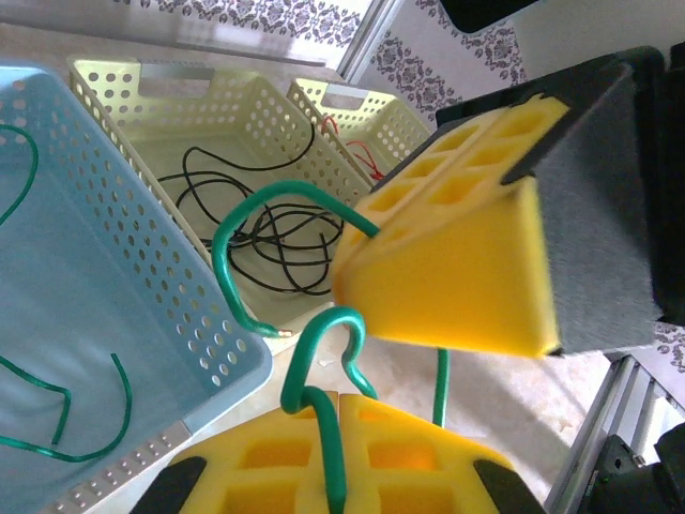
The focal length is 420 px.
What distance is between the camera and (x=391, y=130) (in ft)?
2.149

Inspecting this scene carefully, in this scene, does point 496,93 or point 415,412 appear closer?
point 496,93

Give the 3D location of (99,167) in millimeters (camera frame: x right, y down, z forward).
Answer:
(-172, -67, 303)

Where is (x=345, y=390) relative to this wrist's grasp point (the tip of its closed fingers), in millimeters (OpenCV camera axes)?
(8, 77, 266)

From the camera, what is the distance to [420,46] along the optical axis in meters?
0.773

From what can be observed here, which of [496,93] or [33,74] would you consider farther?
[33,74]

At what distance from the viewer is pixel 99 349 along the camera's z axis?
0.281 m

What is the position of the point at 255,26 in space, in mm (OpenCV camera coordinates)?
(-128, -375, 669)

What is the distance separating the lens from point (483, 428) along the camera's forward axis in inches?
16.03

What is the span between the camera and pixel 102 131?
296 millimetres

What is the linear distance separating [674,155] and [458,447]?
82mm

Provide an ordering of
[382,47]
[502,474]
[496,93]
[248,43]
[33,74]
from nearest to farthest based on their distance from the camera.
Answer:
[502,474] → [496,93] → [33,74] → [248,43] → [382,47]

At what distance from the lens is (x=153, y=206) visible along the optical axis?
277 mm

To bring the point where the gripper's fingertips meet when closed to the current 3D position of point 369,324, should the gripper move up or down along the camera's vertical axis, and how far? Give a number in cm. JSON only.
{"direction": "up", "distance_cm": 2.1}

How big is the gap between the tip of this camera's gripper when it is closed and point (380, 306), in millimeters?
29

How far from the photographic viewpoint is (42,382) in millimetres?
251

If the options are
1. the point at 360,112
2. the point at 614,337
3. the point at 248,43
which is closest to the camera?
the point at 614,337

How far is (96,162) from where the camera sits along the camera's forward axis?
303 millimetres

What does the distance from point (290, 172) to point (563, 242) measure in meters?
0.431

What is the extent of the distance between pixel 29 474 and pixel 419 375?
311 millimetres

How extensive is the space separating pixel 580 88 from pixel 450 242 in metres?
0.047

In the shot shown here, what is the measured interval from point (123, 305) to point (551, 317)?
306 mm

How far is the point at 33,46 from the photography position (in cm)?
44.7

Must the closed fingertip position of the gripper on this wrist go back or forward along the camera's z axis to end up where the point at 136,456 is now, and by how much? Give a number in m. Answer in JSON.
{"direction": "forward", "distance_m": 0.088}

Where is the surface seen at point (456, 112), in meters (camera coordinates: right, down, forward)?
(0.040, -0.048, 0.138)

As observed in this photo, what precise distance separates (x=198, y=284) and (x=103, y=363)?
0.086 m
